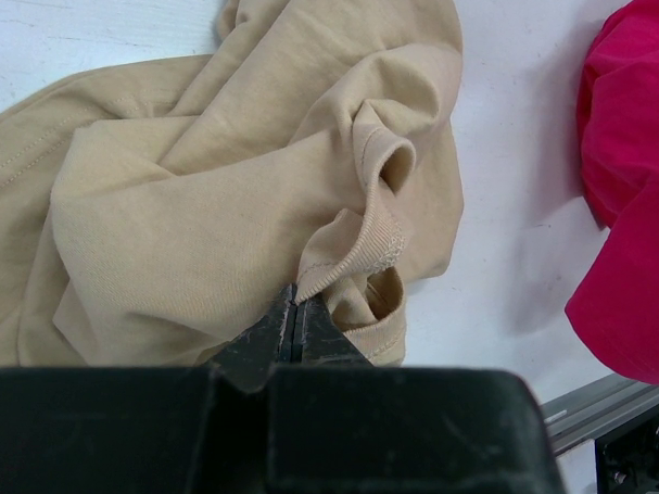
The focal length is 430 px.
Operator: How far does the point at (391, 157) sit from the t-shirt at (217, 191)?
Robot: Approx. 7.0 centimeters
Operator: What's the distance to the t-shirt at (217, 191) from the camera position?
Robot: Approx. 17.2 centimeters
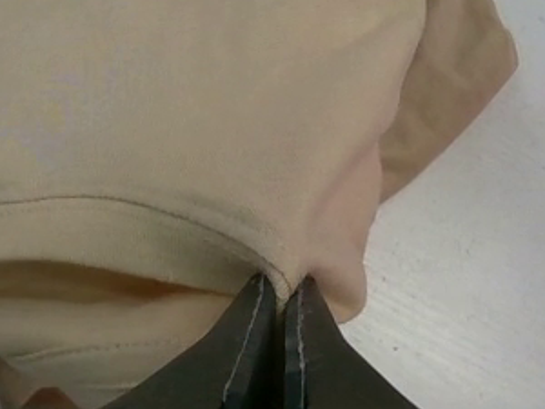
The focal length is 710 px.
Operator: How far does the t-shirt at (131, 97) sit from the point at (266, 197)?
Robot: Approx. 6.1 centimeters
Operator: What's the distance to the point at (266, 197) from the camera position?
Robot: Approx. 18.2 centimeters
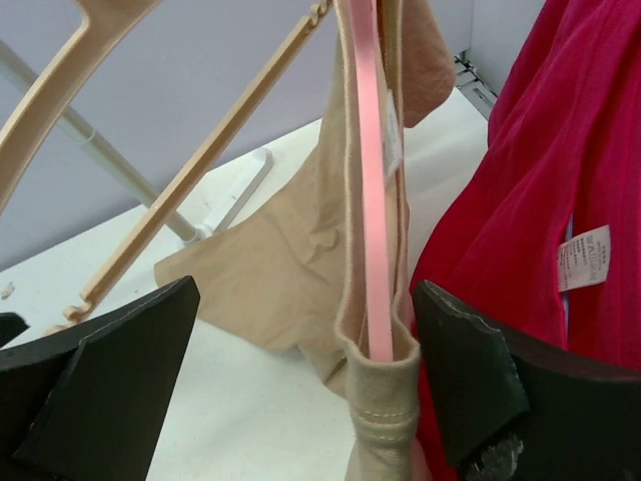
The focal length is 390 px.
Operator: How far does the point at (220, 435) sit from the point at (194, 102)?
Robot: Approx. 46.4 centimeters
Operator: What's the distance to the point at (69, 214) from the camera position?
Robot: Approx. 66.9 centimeters
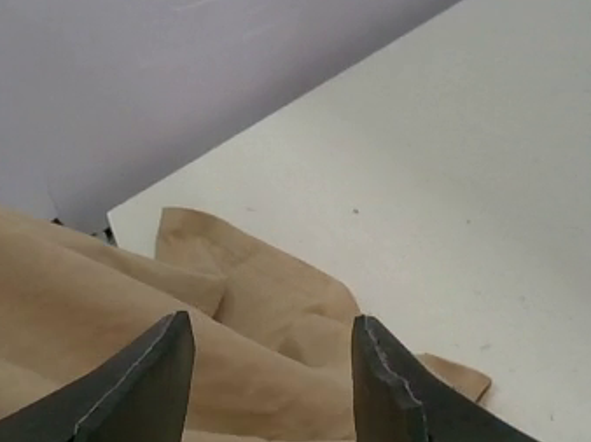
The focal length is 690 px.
Operator: How far does the point at (154, 379) sit from the point at (207, 255)?
Robot: Approx. 51.4 centimeters
Operator: What's the distance to the point at (100, 145) from the camera position?
Robot: Approx. 78.3 centimeters
